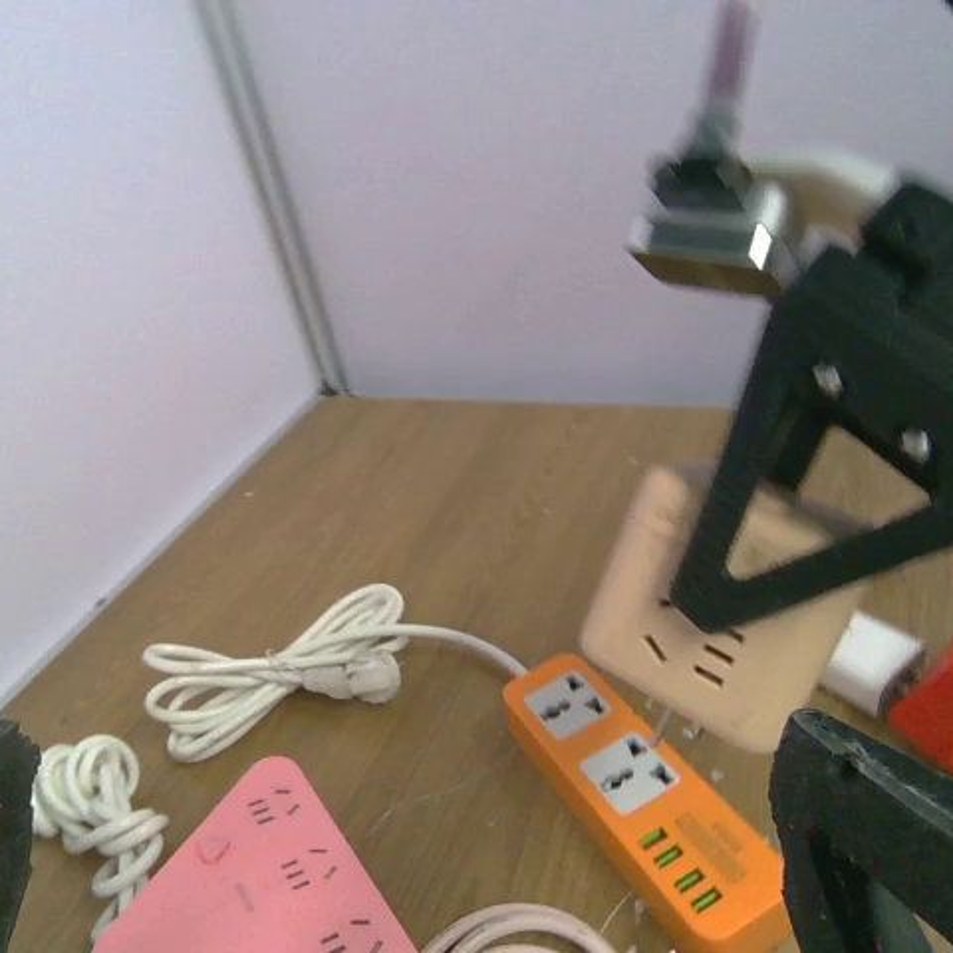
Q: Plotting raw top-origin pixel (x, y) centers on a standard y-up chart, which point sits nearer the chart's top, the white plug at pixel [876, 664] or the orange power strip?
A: the orange power strip
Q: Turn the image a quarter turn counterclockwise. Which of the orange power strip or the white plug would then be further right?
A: the orange power strip
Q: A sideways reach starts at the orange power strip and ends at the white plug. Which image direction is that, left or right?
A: right
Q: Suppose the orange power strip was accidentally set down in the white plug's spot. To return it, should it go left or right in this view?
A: left
